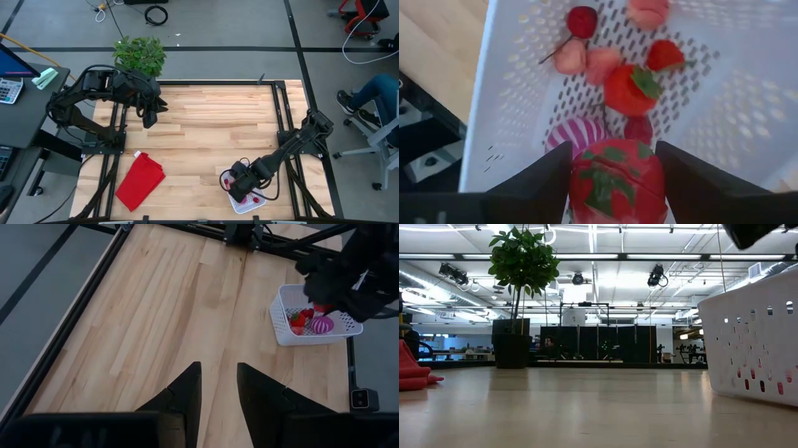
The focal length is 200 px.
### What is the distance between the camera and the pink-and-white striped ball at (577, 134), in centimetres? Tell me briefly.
Maybe 16.3 cm.

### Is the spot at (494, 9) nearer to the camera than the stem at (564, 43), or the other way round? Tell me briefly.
The spot at (494, 9), it seems.

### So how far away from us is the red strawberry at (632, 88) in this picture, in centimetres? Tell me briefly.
14.5 cm.

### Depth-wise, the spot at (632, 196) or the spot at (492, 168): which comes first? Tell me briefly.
The spot at (632, 196) is closer to the camera.

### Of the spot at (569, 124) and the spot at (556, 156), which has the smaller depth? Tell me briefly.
The spot at (556, 156), by the look of it.

